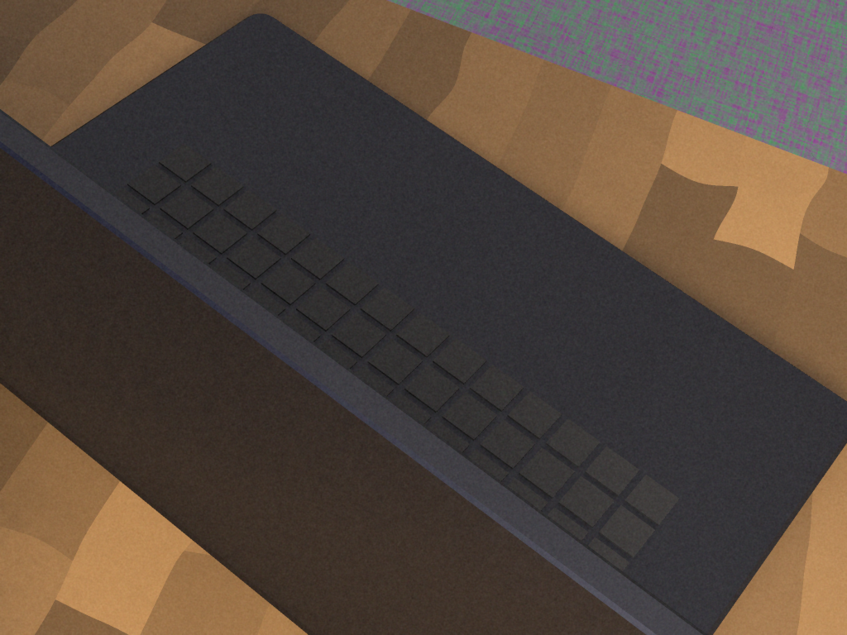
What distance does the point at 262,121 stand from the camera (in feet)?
2.114

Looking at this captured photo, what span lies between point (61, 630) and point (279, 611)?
76mm

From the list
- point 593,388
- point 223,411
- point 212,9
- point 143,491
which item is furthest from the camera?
point 212,9

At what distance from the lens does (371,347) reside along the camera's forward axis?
1.886ft

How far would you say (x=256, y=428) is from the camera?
14.46 inches

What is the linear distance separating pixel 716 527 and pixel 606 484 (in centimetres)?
4.6

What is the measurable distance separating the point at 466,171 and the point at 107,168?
0.523 feet

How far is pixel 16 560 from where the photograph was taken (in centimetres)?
50.6

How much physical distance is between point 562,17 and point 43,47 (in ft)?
3.998

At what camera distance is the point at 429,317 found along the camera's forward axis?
23.28 inches

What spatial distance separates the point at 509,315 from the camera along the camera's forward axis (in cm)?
59.9

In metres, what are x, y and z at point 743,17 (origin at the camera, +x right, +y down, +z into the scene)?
(0.421, -0.395, 1.868)

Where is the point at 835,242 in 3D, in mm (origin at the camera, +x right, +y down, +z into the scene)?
(196, -36, 677)

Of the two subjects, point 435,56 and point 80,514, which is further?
point 435,56

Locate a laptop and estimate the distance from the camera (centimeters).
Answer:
(419,320), 58.8 centimeters

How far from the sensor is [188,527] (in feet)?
1.680

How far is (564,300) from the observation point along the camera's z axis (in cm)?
61.0

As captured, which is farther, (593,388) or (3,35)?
(3,35)
